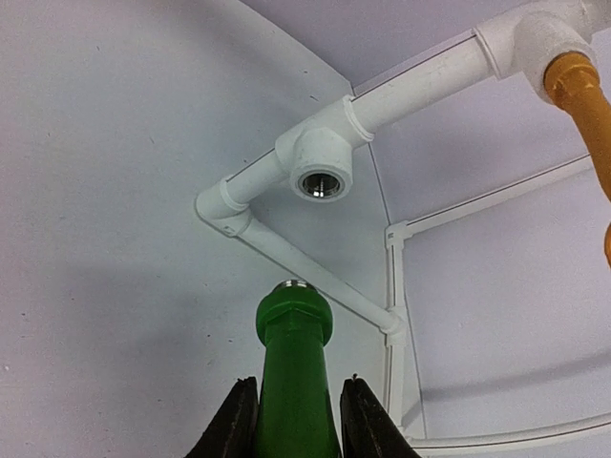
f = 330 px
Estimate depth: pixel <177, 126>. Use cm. 30.6
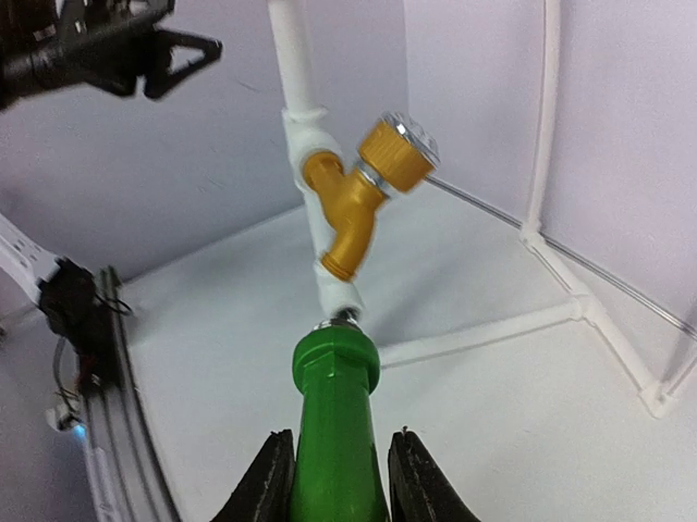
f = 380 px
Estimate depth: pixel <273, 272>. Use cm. 64.1
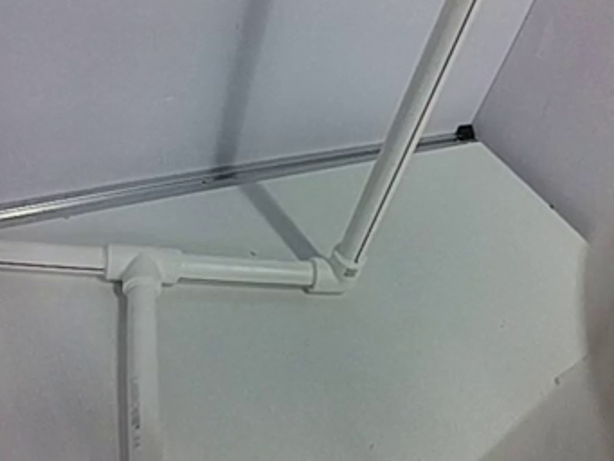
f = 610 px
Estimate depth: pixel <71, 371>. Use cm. 46.3
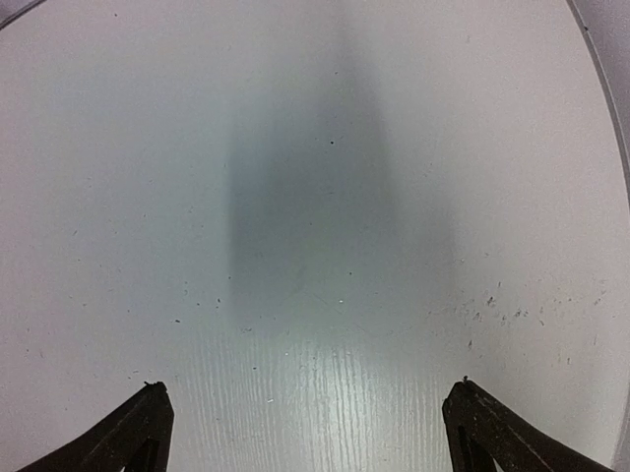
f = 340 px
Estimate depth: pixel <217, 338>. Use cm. 23.1
